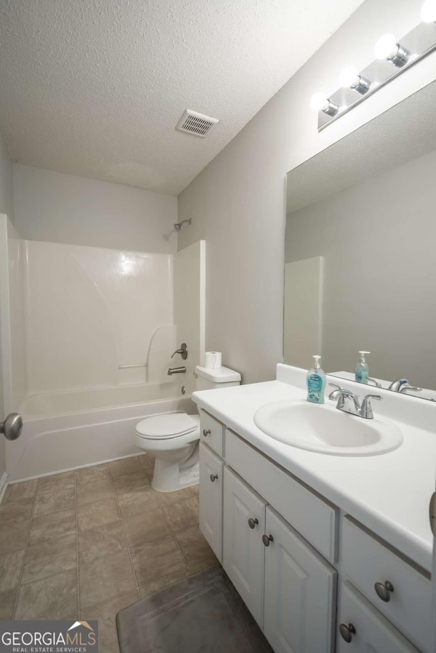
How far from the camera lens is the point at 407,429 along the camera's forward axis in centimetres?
90

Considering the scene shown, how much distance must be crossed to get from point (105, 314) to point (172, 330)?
703 millimetres

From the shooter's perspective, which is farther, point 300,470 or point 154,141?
point 154,141

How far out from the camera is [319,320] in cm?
131

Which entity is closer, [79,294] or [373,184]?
[373,184]

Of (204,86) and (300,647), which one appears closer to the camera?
(300,647)

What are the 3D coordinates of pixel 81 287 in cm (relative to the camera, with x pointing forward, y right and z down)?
(267, -133, -38)

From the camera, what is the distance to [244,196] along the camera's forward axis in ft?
6.05

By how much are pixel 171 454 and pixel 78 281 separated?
1.85m

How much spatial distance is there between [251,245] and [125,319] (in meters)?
1.68

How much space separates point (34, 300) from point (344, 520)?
2763 mm

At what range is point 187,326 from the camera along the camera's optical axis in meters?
2.74

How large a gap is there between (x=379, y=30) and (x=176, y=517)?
97.3 inches

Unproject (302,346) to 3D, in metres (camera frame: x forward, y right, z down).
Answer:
(1.41, 0.43, 0.10)

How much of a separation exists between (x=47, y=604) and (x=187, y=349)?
74.5 inches

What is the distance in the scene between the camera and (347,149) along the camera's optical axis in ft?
3.80

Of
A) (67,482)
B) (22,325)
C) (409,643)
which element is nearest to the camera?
(409,643)

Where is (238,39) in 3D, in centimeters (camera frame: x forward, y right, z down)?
(125, 9, -130)

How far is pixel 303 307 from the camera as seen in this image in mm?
1400

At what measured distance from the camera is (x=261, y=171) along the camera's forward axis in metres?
1.67

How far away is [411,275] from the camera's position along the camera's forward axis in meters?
0.95

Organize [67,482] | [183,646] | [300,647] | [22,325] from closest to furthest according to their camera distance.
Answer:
[300,647] < [183,646] < [67,482] < [22,325]

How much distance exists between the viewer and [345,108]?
1142 millimetres
